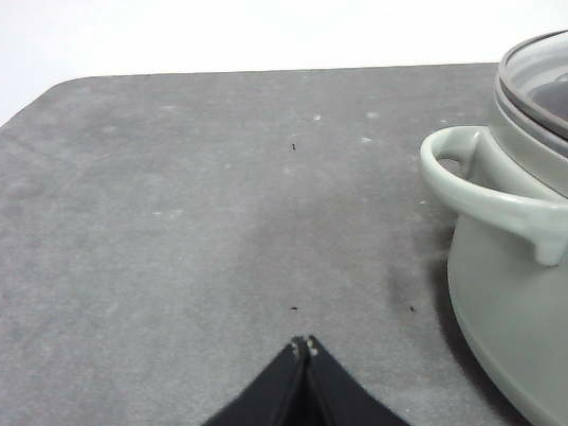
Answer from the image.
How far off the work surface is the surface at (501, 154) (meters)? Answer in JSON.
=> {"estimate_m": 0.125}
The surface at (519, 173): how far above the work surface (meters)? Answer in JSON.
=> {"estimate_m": 0.124}
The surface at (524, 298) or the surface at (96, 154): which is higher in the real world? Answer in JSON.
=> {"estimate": "surface at (524, 298)"}
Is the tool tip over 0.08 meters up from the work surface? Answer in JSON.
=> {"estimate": true}
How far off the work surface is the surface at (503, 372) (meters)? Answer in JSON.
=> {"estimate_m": 0.033}
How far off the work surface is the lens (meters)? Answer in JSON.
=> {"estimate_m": 0.208}
